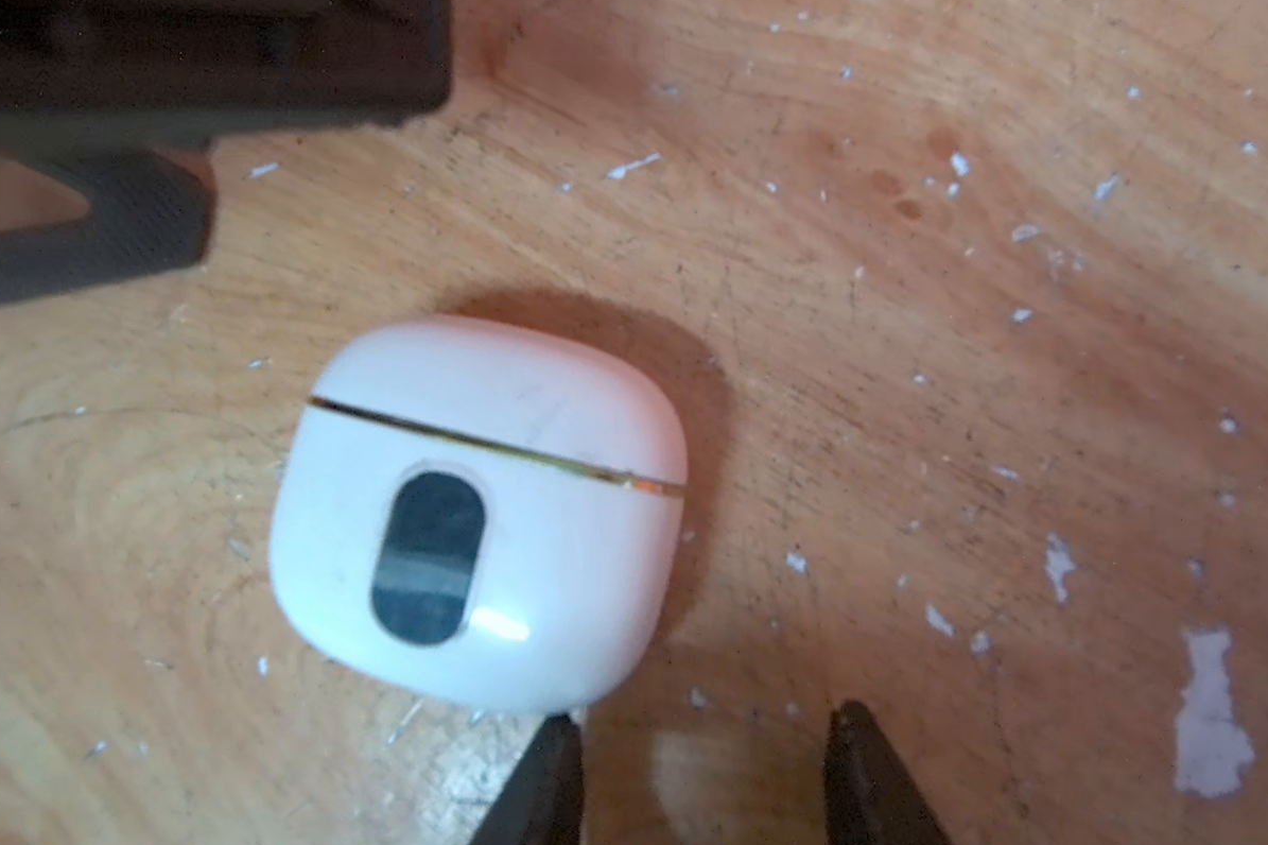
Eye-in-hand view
1. The charging case seen at [478, 511] width?
5.2 cm.
